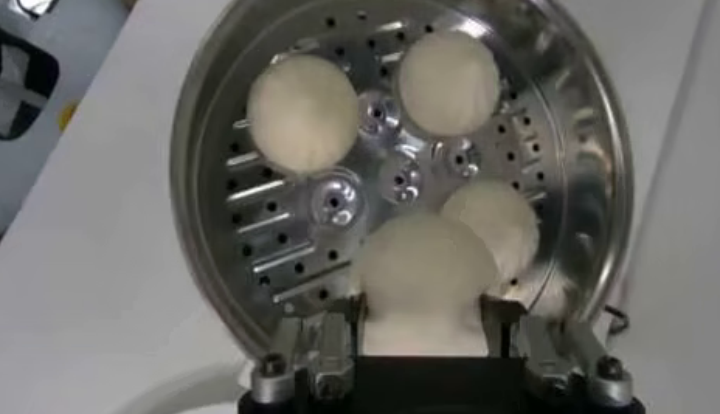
Input: Please estimate how far the tray at x=398, y=134 lies from the gripped bun at x=427, y=284. Answer in cm.
Output: 17.0 cm.
Input: Please estimate how far the spot at pixel x=581, y=358 lies from the spot at pixel x=39, y=76. Answer in cm.
Output: 103.4 cm.
Input: Please estimate how far the spot at pixel x=545, y=127 lies from the spot at pixel x=200, y=55. Answer in cm.
Output: 26.4 cm.
Input: Please estimate how far the spot at pixel x=11, y=2 lies from the spot at pixel x=134, y=179. Answer in cm.
Output: 77.5 cm.
